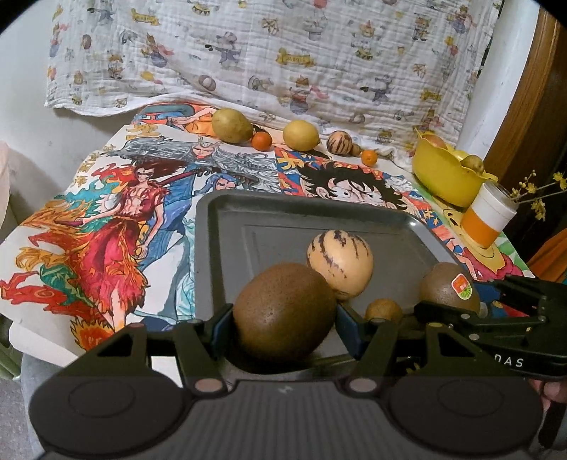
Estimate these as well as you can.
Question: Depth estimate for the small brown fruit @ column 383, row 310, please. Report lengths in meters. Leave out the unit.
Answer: 0.183

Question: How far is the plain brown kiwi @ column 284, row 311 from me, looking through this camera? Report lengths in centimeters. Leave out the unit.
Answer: 11.7

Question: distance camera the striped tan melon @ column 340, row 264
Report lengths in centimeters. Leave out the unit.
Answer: 18.6

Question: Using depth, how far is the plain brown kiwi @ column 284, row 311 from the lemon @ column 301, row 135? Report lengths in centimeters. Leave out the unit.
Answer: 36.5

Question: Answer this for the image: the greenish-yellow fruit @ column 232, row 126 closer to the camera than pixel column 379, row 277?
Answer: No

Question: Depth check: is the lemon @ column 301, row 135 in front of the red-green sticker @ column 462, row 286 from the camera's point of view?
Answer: No

